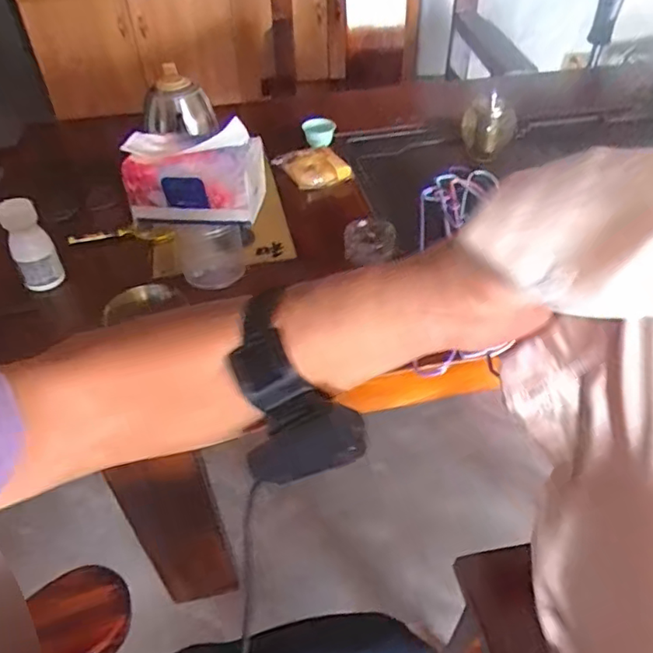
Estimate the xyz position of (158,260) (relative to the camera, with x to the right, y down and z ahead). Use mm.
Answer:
(-253, -100, 849)

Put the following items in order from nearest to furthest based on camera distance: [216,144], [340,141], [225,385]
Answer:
1. [225,385]
2. [216,144]
3. [340,141]

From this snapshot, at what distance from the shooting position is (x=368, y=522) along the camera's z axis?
1222 millimetres

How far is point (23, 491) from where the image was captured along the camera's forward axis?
0.343 metres

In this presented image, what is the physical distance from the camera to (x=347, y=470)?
1.253 meters

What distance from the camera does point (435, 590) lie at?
107.9 centimetres

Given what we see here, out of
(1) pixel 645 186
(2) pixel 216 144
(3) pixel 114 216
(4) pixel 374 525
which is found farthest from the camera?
(4) pixel 374 525

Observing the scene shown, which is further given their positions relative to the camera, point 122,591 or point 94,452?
point 122,591

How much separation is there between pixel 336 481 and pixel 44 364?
97.7cm

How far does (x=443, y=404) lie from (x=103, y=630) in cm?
99.4

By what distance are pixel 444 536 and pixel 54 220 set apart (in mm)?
976

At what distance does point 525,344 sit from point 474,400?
3.500ft

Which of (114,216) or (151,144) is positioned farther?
(114,216)

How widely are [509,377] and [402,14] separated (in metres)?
2.209

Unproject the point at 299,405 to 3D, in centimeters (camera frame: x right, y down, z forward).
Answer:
(-1.6, 4.6, 33.1)

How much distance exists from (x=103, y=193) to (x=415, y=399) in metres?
0.439

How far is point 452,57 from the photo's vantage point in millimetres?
2248

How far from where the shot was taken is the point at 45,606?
0.484 meters

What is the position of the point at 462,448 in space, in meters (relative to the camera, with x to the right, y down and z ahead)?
(0.318, 0.285, 1.312)

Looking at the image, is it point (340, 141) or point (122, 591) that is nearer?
point (122, 591)

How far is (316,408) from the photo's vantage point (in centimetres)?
32.7

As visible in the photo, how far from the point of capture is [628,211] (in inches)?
8.94

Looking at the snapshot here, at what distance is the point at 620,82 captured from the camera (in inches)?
50.72
